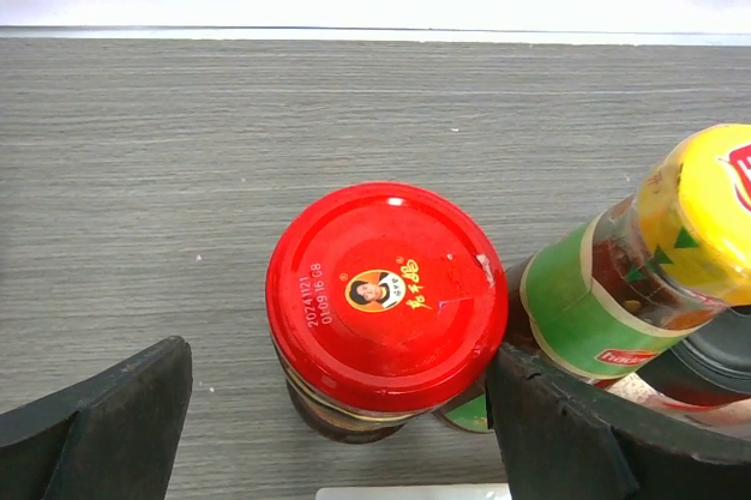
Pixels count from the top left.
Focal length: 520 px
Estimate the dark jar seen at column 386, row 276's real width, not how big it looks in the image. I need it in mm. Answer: 65 millimetres
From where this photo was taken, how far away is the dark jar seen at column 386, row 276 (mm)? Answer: 138 millimetres
